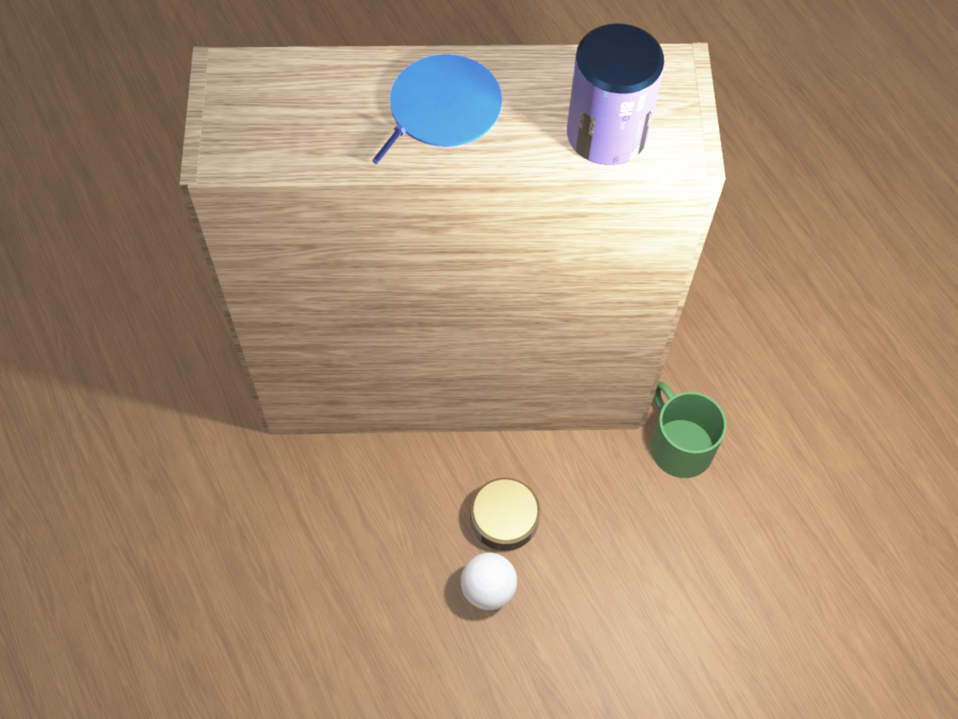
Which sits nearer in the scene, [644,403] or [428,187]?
[428,187]

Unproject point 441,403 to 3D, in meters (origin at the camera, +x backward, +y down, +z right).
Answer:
(-1.543, 0.053, -0.045)

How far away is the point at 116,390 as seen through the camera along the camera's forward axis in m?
1.642

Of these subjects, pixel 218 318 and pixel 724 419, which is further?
pixel 218 318

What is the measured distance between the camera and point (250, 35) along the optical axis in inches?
75.08

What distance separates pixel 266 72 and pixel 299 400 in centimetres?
47.0

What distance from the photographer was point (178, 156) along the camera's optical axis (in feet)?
5.929

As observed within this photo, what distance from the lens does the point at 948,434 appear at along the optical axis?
64.23 inches

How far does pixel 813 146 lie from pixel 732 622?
71.9 centimetres

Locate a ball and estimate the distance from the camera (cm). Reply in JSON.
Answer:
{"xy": [488, 581], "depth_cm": 146.8}

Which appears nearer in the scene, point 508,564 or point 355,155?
point 355,155

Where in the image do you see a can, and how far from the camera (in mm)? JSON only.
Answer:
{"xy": [614, 93], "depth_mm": 1044}

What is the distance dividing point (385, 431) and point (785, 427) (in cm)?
51.3

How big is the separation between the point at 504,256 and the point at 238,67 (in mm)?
308

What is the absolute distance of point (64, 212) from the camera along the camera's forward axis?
69.39 inches

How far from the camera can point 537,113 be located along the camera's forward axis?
1.163m

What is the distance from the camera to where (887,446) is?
162.2 cm

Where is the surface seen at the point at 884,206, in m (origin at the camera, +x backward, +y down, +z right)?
(-1.786, -0.215, 0.572)

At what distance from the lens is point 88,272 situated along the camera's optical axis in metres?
1.720
